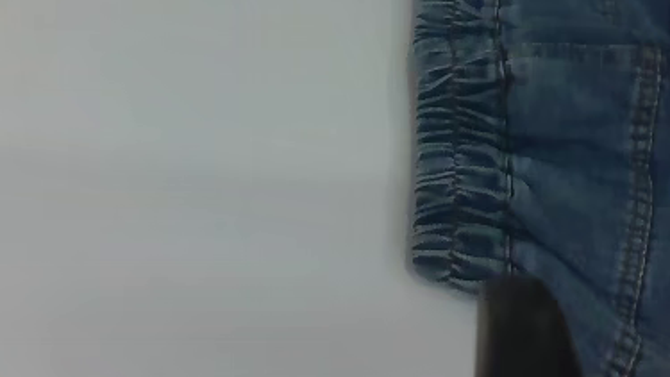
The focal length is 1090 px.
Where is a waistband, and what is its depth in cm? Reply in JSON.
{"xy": [458, 83], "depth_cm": 52.0}
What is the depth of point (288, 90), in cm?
54.0
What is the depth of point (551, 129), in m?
0.508
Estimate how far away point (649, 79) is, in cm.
52.1
